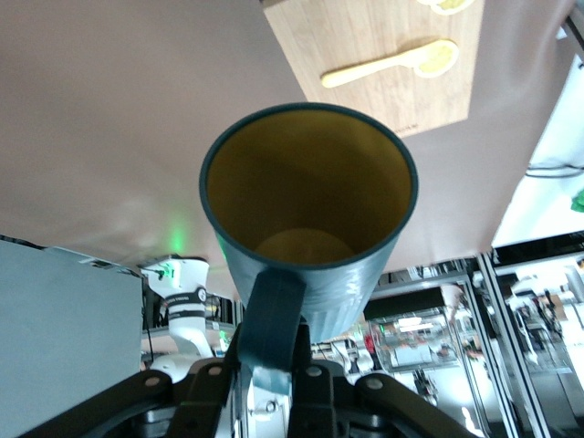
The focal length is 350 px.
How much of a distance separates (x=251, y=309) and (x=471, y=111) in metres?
0.63

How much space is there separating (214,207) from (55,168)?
24.50 inches

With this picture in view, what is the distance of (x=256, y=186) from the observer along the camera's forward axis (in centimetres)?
17.8

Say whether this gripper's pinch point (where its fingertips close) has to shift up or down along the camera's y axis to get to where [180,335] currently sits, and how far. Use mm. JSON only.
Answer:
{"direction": "down", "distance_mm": 273}

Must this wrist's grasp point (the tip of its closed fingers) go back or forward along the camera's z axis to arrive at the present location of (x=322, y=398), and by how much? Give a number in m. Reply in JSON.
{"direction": "back", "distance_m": 0.064}

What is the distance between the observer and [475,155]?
0.75 metres

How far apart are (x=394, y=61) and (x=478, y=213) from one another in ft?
2.49

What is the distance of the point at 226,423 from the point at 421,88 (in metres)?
0.54

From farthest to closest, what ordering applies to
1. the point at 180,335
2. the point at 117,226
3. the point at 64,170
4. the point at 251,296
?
the point at 180,335 > the point at 117,226 > the point at 64,170 > the point at 251,296

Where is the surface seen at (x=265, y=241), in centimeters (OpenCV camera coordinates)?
(-1.8, 1.1, 21.2)

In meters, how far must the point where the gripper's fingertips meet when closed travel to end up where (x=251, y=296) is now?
0.06

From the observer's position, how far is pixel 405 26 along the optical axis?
1.391ft

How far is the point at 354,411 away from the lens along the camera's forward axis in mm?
107

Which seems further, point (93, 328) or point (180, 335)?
point (93, 328)

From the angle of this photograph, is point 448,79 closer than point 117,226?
Yes

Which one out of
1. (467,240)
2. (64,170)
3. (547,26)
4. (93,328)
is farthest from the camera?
(93,328)

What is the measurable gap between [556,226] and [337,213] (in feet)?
4.73

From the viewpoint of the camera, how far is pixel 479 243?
137.1 cm

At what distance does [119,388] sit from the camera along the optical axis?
107 millimetres

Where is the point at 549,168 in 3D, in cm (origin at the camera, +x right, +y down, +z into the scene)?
(62.3, -13.3, 85.6)

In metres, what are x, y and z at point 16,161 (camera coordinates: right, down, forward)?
(-0.470, -0.103, 0.593)

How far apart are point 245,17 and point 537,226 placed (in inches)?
51.00

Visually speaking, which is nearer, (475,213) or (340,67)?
(340,67)

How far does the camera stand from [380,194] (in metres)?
0.17

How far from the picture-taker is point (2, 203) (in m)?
0.70

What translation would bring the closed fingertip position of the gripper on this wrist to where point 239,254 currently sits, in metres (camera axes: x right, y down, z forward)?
(-0.009, -0.051, -0.040)

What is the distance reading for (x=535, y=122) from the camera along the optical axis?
66.5cm
